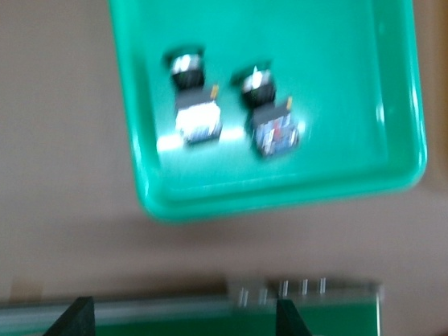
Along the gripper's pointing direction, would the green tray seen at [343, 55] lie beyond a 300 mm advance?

no

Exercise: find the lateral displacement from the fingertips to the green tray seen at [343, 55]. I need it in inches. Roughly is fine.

right by 5

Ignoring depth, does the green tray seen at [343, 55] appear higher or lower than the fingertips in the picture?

higher

